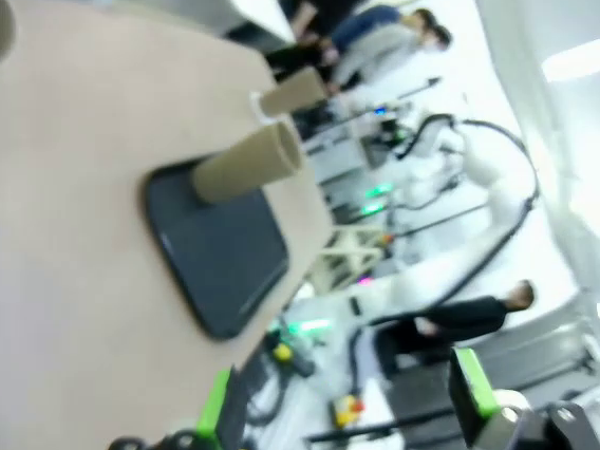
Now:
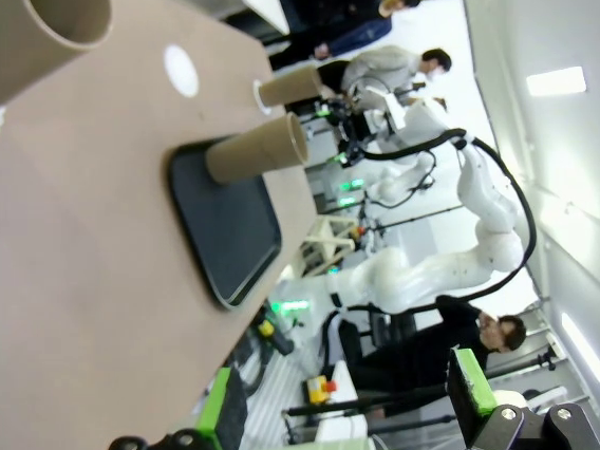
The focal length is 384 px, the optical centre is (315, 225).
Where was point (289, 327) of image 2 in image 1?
[309, 348]
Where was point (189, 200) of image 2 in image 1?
[172, 225]
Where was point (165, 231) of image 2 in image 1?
[143, 262]
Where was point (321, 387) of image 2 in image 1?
[349, 407]
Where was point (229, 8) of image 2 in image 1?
[229, 23]
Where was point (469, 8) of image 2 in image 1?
out of view
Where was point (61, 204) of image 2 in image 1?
[18, 243]
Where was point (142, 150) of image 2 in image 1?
[112, 177]
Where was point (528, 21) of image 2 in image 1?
[540, 4]
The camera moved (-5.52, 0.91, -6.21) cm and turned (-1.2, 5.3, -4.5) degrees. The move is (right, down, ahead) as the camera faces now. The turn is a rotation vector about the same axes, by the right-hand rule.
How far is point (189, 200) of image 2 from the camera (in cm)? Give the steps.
In image 1: (172, 225)
Lens distortion: too large to triangulate
Depth by eye ~ 54.7 cm
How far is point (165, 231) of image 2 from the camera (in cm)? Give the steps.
In image 1: (143, 262)
Lens distortion: too large to triangulate
Depth by eye ~ 47.7 cm
